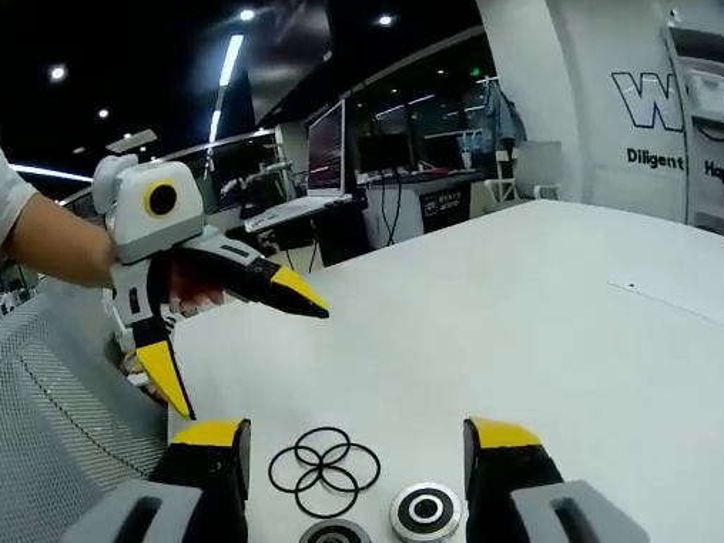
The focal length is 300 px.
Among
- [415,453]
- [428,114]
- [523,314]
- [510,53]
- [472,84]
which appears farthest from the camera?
[428,114]

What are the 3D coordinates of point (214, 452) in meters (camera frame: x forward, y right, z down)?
(0.073, -0.045, 0.056)

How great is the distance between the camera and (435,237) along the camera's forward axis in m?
0.683

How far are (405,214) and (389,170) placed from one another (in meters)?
0.743

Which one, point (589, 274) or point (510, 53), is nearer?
point (589, 274)

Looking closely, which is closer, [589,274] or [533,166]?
[589,274]

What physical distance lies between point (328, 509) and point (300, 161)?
5148 millimetres

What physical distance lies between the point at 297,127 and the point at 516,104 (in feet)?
12.469

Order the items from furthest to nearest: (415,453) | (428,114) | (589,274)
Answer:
1. (428,114)
2. (589,274)
3. (415,453)

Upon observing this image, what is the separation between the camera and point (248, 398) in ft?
0.891

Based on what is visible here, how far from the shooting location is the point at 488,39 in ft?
6.111

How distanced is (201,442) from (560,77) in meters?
2.596

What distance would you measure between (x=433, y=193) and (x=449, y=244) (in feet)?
5.259

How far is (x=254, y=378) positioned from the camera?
303 millimetres

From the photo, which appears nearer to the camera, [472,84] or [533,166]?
[533,166]

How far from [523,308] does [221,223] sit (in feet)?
12.262

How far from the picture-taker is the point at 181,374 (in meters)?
0.324

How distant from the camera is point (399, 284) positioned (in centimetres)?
47.8

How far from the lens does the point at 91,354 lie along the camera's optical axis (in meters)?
0.201

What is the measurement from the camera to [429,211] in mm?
2135

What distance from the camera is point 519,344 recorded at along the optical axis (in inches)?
10.97

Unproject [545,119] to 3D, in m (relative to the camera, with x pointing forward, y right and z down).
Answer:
(1.797, 1.421, -1.178)

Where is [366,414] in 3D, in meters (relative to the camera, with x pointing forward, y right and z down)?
(0.234, 0.005, 0.120)
